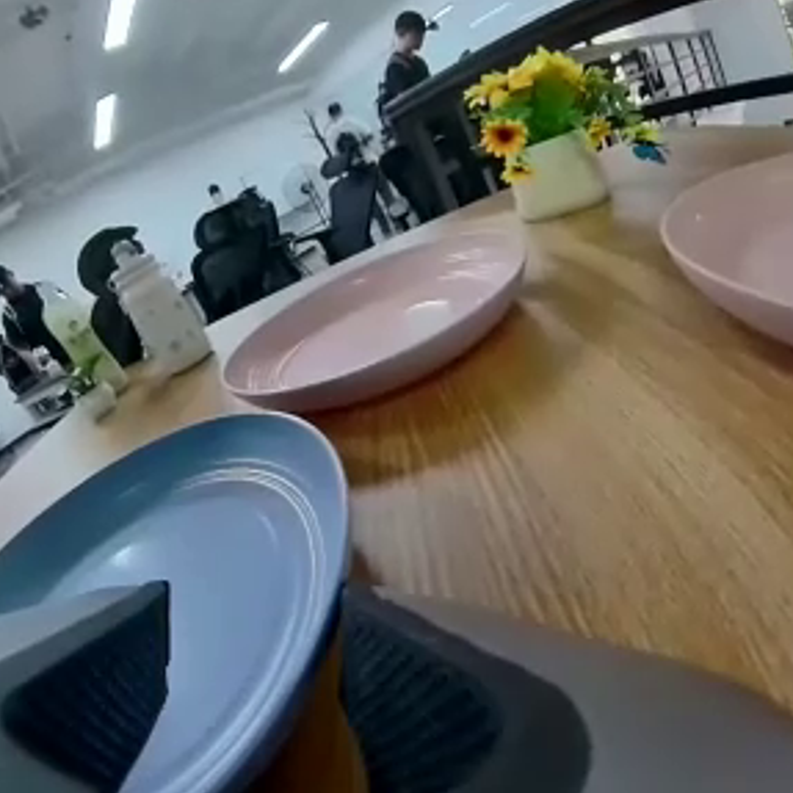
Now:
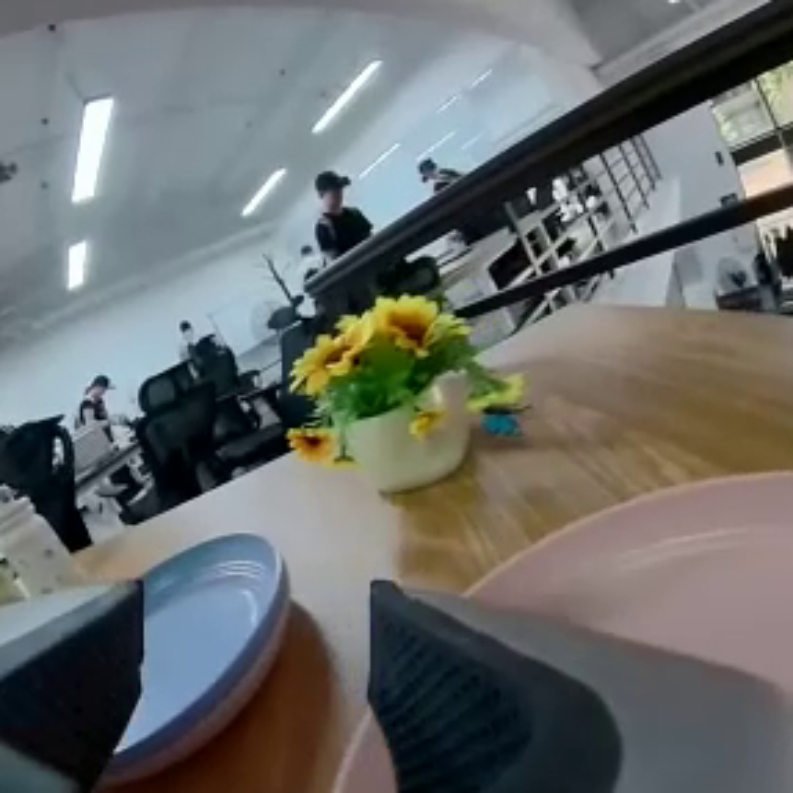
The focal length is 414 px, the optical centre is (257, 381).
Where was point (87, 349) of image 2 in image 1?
[113, 212]
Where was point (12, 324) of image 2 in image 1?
[36, 189]
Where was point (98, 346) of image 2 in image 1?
[124, 209]
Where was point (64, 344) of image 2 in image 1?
[90, 207]
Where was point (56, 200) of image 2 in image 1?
[83, 51]
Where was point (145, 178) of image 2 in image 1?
[175, 29]
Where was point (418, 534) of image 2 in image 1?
[587, 229]
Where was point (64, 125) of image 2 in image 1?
out of view
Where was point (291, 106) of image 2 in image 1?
out of view
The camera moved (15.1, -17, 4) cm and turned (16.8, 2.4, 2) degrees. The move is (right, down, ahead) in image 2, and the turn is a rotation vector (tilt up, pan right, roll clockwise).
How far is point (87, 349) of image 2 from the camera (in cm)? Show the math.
Same point in image 1: (113, 212)
Lens distortion: too large to triangulate
Estimated depth ≈ 530.8 cm
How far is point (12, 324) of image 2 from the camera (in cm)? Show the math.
Same point in image 1: (36, 189)
Lens distortion: too large to triangulate
Estimated depth ≈ 510.5 cm
